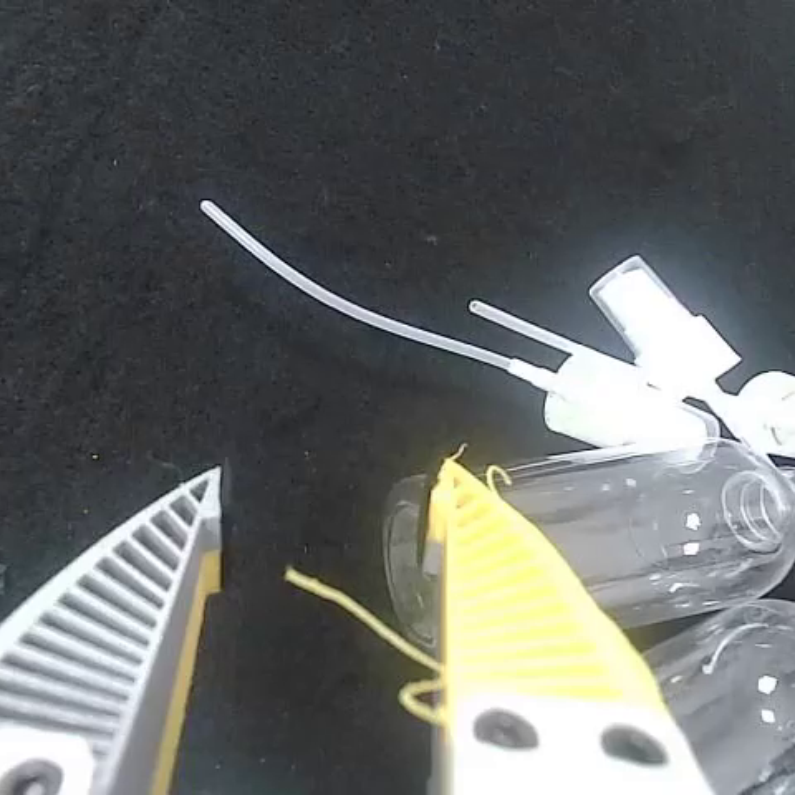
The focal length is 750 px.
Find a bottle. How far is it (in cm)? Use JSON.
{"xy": [674, 534], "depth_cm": 17.5}
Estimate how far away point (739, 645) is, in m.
0.179
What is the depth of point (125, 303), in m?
0.202
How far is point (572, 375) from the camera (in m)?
0.207
